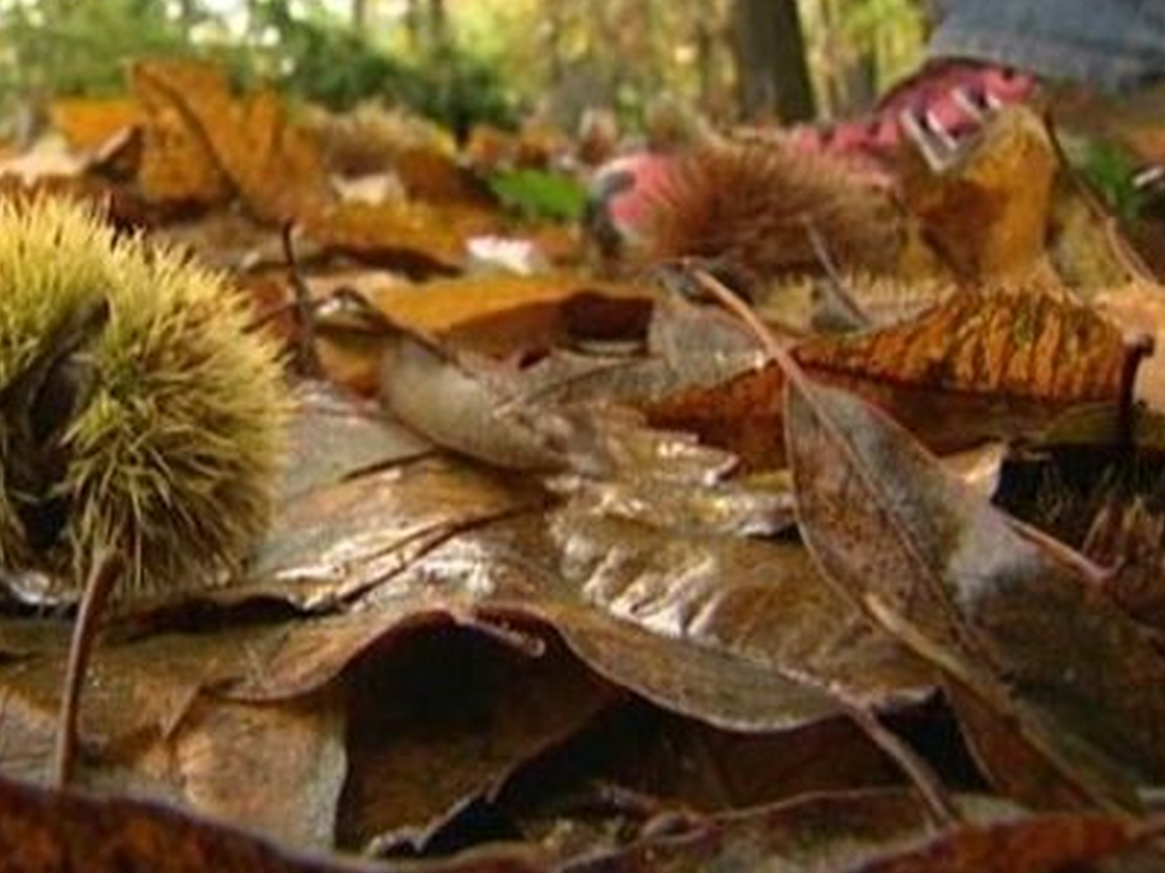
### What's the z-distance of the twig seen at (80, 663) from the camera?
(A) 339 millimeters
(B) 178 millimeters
(A) 339 millimeters

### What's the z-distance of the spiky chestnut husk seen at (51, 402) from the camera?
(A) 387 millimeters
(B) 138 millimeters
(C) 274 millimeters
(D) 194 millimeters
(A) 387 millimeters

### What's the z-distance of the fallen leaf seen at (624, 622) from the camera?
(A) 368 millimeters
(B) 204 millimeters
(A) 368 millimeters

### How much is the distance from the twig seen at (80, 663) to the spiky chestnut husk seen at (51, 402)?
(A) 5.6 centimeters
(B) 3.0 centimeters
(A) 5.6 centimeters

